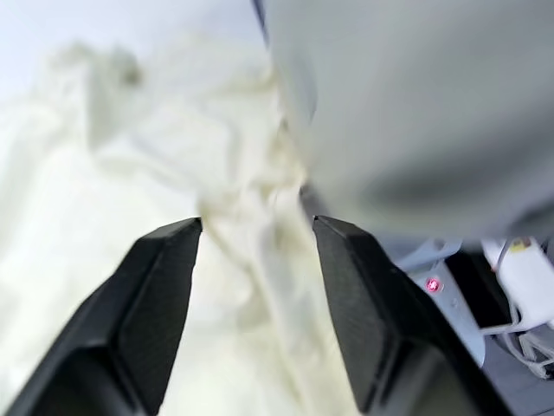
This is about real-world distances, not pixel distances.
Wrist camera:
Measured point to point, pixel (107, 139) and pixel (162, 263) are 24 cm apart.
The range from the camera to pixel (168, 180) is 22 cm.
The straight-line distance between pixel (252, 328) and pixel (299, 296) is 3 cm.
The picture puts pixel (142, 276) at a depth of 6 cm.
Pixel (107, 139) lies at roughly 25 cm from the camera.
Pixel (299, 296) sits 16 cm from the camera.
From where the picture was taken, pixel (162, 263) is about 7 cm away.
